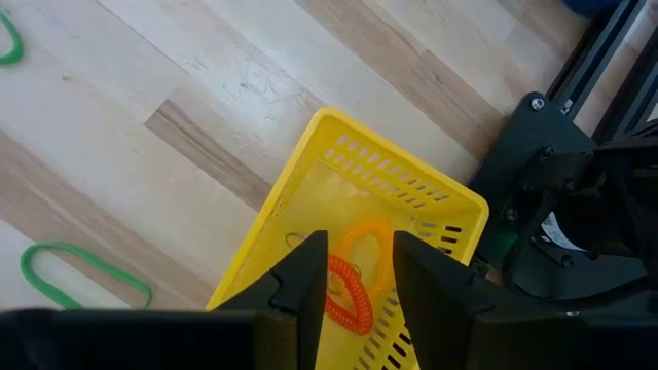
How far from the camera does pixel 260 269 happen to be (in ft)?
0.706

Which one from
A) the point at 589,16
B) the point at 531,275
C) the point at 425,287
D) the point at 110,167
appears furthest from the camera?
the point at 589,16

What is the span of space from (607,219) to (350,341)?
165mm

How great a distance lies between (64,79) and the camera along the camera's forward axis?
0.660 feet

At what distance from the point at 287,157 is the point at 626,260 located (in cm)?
26.0

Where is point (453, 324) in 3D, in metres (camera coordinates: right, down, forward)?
(0.024, 0.027, 0.064)

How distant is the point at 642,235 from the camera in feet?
0.475

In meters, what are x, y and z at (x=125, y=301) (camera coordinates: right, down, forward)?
(-0.123, 0.070, 0.200)

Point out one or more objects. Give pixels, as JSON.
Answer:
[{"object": "orange coil band", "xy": [351, 280]}, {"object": "yellow mesh tray", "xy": [307, 195]}]

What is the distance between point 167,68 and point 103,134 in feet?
0.187

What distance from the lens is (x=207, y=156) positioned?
0.216 metres

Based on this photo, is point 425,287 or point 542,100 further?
point 542,100

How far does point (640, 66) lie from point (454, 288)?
351mm

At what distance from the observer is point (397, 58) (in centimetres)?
24.9

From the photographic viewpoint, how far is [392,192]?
22.4cm

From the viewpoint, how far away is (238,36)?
0.739 ft

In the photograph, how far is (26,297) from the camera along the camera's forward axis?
19.0 centimetres
